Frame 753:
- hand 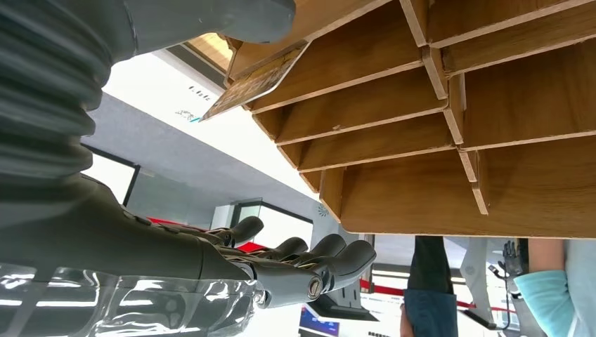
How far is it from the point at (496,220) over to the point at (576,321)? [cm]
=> 75.2
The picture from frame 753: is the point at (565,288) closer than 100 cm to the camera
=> yes
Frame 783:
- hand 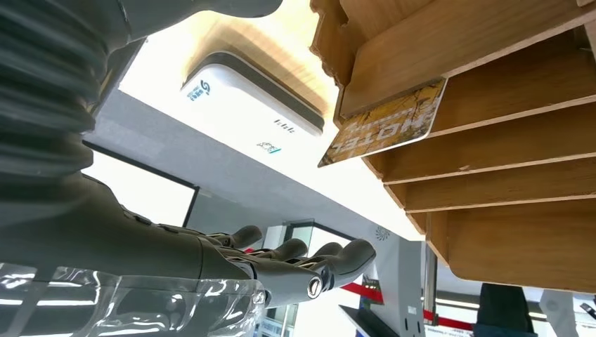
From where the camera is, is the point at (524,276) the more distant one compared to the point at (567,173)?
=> yes
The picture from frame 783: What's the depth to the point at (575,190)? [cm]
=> 12.6
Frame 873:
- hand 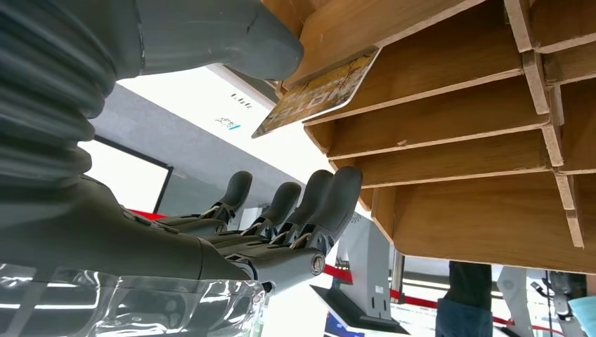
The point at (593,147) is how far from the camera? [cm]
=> 11.2
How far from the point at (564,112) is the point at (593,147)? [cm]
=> 1.9
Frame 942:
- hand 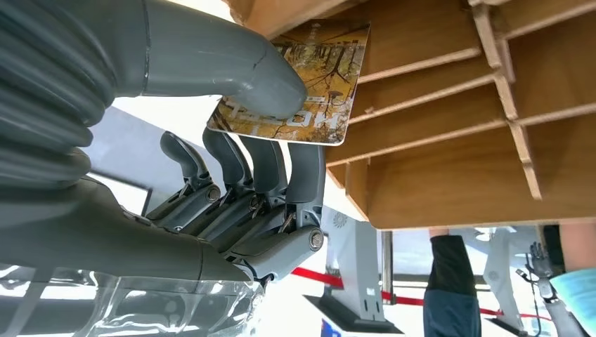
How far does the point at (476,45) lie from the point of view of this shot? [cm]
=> 10.8
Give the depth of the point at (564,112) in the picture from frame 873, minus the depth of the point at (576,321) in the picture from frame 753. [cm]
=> -52.3
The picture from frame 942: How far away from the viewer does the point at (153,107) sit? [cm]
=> 30.4
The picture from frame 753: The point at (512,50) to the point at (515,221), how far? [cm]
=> 9.0
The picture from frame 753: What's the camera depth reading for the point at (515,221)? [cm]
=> 15.6
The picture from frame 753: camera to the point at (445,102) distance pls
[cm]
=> 12.7
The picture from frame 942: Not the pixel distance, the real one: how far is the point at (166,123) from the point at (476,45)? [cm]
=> 30.9
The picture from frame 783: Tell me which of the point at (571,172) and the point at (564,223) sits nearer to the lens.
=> point at (571,172)
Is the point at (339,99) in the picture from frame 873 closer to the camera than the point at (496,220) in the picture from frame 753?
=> yes
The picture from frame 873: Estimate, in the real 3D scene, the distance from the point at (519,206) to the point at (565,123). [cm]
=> 5.8
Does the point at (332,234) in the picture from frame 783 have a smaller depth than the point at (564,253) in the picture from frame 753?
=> no
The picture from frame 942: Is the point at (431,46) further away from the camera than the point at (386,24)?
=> no
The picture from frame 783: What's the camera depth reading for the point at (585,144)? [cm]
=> 11.2
